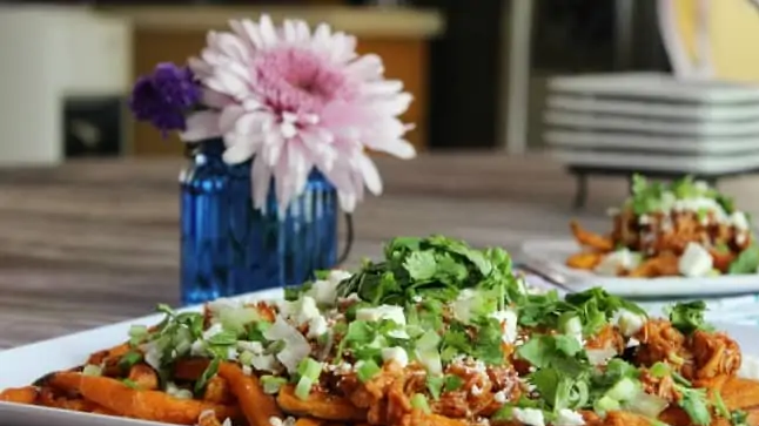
A string stretched from the stacked white plate at (670, 122) to the pink daisy flower at (297, 107) would measure 48.2 cm.
From the lens, the pink daisy flower at (297, 107) is about 109.8 cm away.
Of the two, the loaded sweet potato fries at (677, 237) and the stacked white plate at (670, 122), the one nearest the camera is the loaded sweet potato fries.
The width of the blue glass vase at (248, 230) is 6.4 cm.
The real-world width of the pink daisy flower at (297, 107) is close to 9.1 cm.
The loaded sweet potato fries at (677, 237) and the blue glass vase at (248, 230) sit about 22.3 cm from each other.
